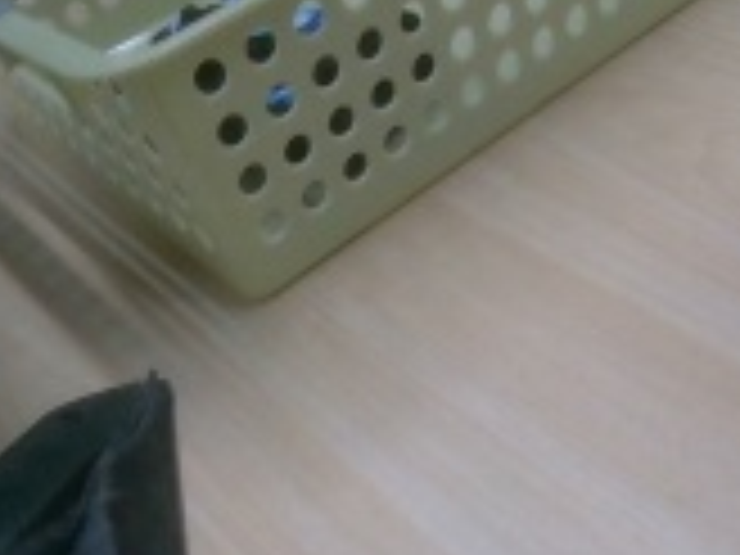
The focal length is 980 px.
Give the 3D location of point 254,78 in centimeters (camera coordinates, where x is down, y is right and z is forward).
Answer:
(-4.8, -2.7, 24.8)

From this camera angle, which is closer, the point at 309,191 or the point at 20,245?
the point at 309,191

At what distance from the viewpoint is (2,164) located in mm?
385

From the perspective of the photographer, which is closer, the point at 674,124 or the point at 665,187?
the point at 665,187

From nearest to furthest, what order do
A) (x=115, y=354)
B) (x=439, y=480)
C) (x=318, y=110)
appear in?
(x=439, y=480) < (x=318, y=110) < (x=115, y=354)

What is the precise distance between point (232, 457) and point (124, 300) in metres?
0.08

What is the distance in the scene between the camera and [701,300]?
0.24 metres

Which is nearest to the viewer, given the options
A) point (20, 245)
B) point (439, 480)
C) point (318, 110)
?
point (439, 480)

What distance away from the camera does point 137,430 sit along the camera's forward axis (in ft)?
0.29

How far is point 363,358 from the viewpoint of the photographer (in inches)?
10.11

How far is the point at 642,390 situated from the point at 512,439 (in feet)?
0.11

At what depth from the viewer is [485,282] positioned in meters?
0.27

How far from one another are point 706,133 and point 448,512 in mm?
146

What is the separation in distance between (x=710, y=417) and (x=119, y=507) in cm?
16.3

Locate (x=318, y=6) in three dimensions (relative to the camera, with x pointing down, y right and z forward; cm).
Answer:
(-6.7, -1.2, 25.4)

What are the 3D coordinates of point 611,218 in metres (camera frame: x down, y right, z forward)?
(-0.016, 0.068, 0.271)

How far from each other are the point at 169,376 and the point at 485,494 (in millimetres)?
101

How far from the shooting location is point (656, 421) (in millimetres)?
216

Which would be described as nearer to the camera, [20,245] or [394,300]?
[394,300]

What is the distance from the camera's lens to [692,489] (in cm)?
20.0

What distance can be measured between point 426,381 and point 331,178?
0.07 metres

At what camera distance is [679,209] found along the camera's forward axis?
0.27 metres

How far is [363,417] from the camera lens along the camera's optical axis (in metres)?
0.24
